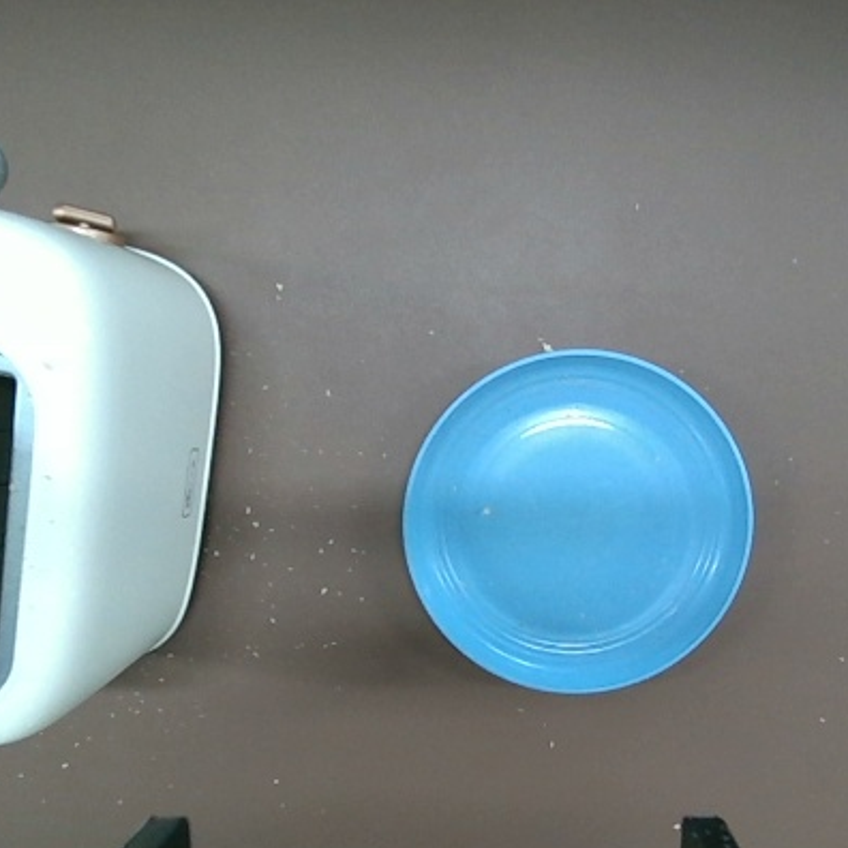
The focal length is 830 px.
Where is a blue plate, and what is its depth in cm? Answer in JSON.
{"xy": [581, 517], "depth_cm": 49.0}
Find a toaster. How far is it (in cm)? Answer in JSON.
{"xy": [52, 350], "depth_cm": 31.3}
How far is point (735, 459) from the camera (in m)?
0.463
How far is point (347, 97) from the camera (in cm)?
45.2
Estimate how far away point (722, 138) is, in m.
0.461
